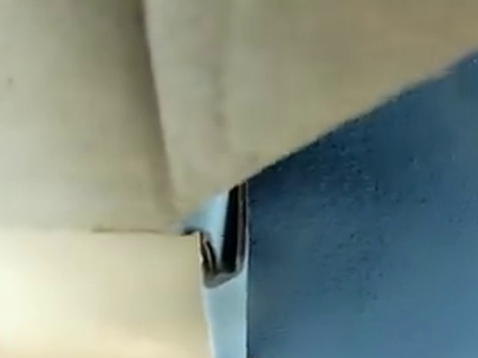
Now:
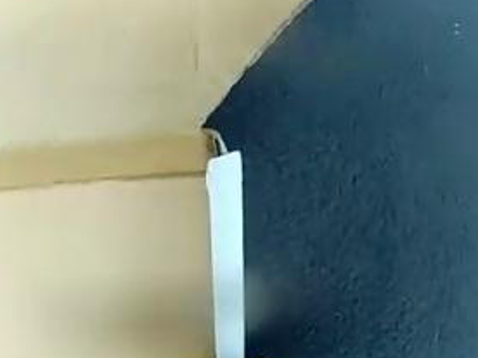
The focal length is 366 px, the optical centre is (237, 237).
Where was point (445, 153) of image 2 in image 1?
[443, 229]
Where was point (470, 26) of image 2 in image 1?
out of view
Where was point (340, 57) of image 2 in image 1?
[364, 130]
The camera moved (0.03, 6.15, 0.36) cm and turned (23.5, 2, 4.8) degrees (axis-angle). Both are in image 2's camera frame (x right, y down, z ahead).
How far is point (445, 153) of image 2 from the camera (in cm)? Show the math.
In image 1: (443, 229)
Lens distortion: too large to triangulate
Estimated depth ≈ 9.9 cm
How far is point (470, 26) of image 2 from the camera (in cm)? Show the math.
In image 1: out of view, so can't triangulate
Estimated depth ≈ 9.1 cm
